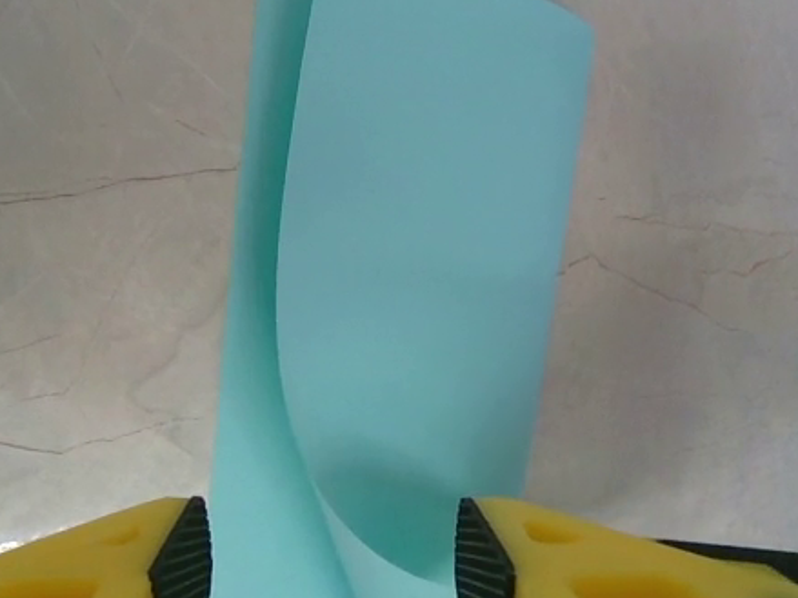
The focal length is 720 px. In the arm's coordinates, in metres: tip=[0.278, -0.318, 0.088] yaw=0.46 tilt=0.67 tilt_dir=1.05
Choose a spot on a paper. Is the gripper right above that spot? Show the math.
Paper: pixel (391, 326)
Spot straight below the gripper: (150, 404)
Error right in the picture ≈ 0.061 m
Error up in the picture ≈ 0.011 m
Picture right, in the arm's axes = (cos(yaw), sin(yaw)) = (cos(0.46), sin(0.46)) = (0.896, 0.444)
Picture up, in the arm's axes = (-sin(yaw), cos(yaw)) = (-0.444, 0.896)
Move = error right × picture right + error up × picture up = 0.061 × (0.896, 0.444) + 0.011 × (-0.444, 0.896) = (0.050, 0.037) m
Goal = tip + move = (0.278, -0.318) + (0.050, 0.037) = (0.328, -0.281) m
Length of the move = √(0.050² + 0.037²) = 0.062 m
Lined up (within 0.02 m)? 0.062 ≥ 0.02, so no
